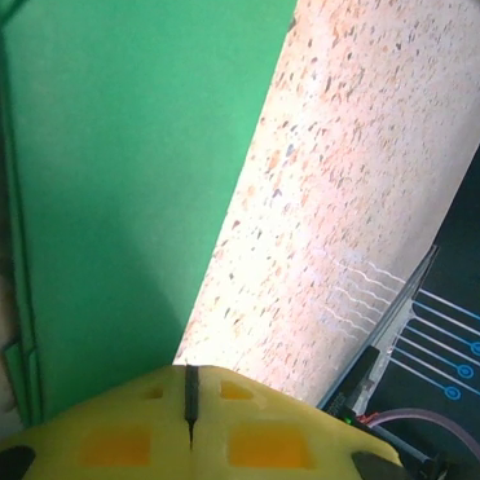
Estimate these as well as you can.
relative position of the green paper seen at 145,8 wrt fingertips in gripper coords
Report lengths in centimetres. Leave out the unit. Count right and down and forward as positive.
[-0.5, -6.8, -1.4]
